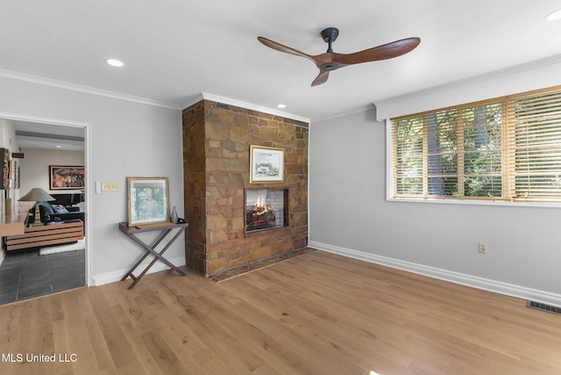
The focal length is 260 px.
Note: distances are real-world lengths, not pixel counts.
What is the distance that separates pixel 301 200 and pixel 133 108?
2.93 metres

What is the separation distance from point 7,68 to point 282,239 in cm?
384

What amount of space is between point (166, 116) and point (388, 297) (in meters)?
3.68

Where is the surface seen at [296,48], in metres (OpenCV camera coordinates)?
(0.14, -1.20, 2.23)

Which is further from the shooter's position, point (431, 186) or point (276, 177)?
point (276, 177)

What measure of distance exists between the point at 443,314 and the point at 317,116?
3.30 meters

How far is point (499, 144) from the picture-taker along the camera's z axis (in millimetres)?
2873

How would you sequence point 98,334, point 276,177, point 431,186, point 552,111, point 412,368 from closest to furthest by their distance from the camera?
point 412,368 → point 98,334 → point 552,111 → point 431,186 → point 276,177

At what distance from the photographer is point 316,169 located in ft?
15.3

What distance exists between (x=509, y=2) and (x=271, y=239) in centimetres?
361

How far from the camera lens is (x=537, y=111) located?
105 inches

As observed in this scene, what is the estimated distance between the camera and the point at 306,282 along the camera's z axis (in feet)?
10.4

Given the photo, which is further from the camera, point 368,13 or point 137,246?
point 137,246

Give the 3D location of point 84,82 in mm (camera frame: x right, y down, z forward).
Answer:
(-2205, -1174, 2895)

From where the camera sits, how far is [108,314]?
2.44 meters

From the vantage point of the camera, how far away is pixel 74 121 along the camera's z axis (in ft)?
9.77

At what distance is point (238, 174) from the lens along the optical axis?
146 inches

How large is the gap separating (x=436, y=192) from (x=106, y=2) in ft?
12.4

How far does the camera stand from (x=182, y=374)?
1.69 m

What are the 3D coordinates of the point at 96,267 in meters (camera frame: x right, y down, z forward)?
(-2.23, 0.97, 3.13)

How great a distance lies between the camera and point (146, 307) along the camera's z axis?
256 centimetres

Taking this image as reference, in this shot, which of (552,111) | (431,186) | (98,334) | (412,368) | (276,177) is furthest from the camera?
(276,177)

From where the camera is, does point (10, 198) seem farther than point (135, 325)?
Yes
